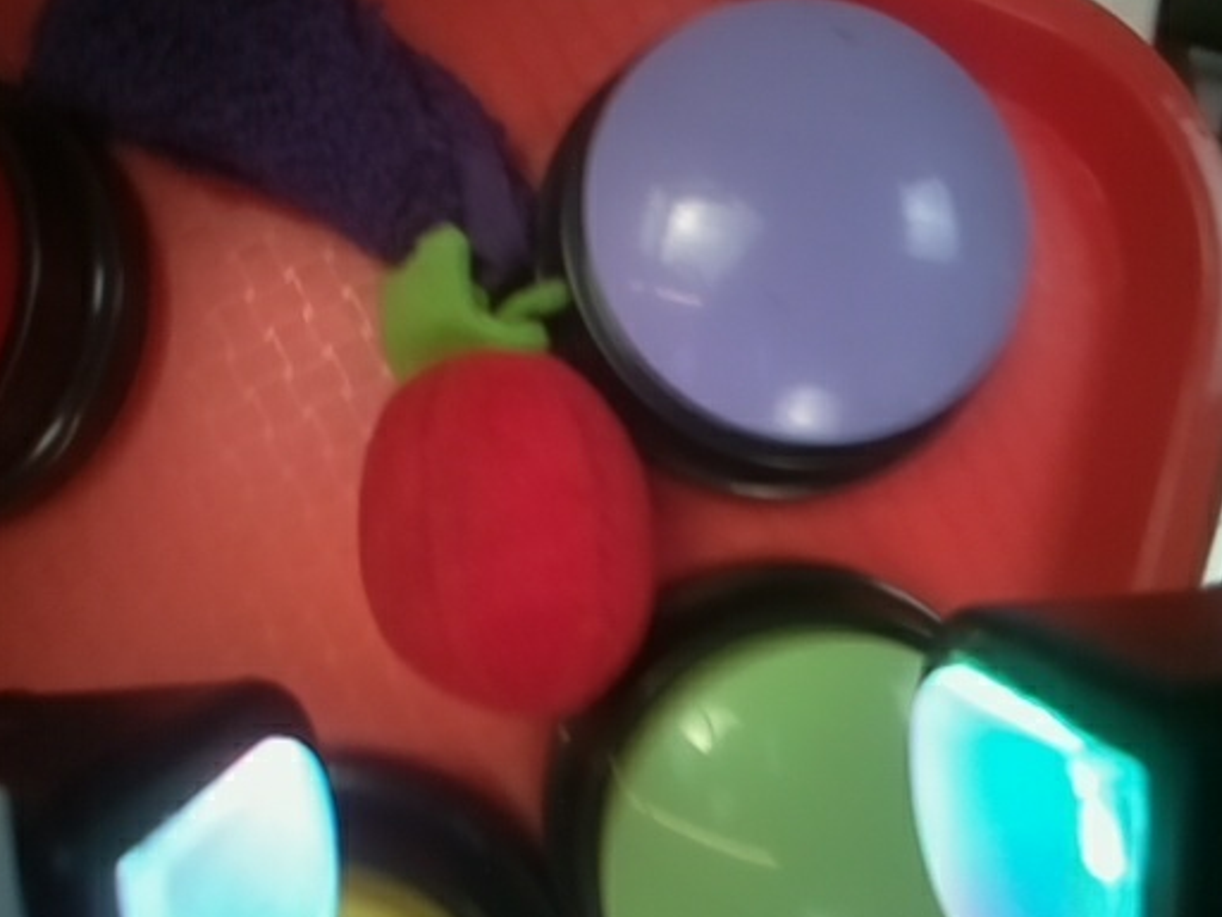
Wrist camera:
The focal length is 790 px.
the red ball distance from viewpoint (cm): 10.3
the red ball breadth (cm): 4.2
